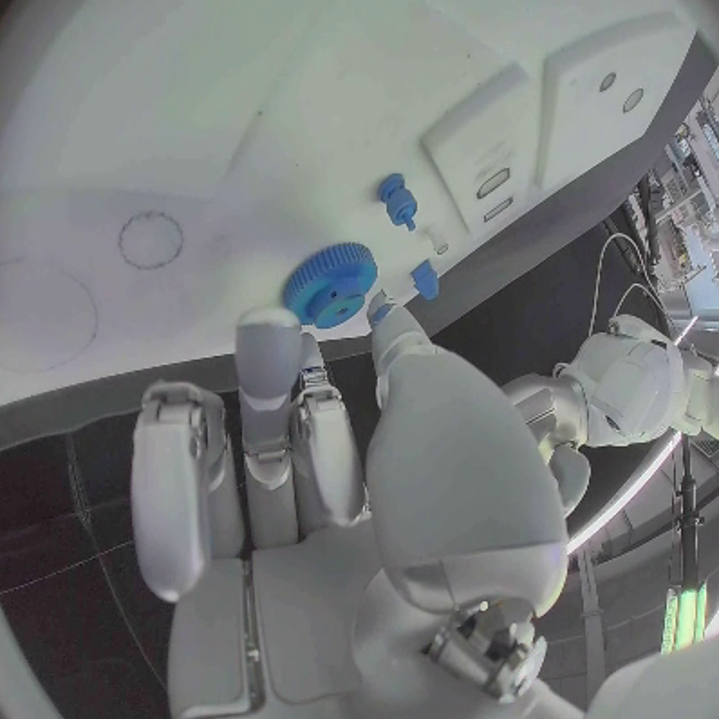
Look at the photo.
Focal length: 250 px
Depth of the spot at pixel (537, 329) from the viewer?
Answer: About 53.4 centimeters.
Which one is more in the foreground, the gear at (329, 282) or the spot at pixel (389, 150)?
Answer: The spot at pixel (389, 150).
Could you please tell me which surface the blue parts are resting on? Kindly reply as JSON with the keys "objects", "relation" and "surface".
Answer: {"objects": "blue parts", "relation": "on", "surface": "white surface"}
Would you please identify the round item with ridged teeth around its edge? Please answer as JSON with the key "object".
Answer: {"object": "gear"}
distance the spot at pixel (537, 329) and the gear at (329, 282)
Answer: About 62.9 centimeters.
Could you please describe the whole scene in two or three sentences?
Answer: A grey robotic hand reaches towards a white surface holding a few blue parts, including a large toothed wheel. Raised white panels with openings sit on the surface, and circular outlines are marked on it. Another pale robotic limb, a dark floor and some bright equipment can be seen in the background on the right.
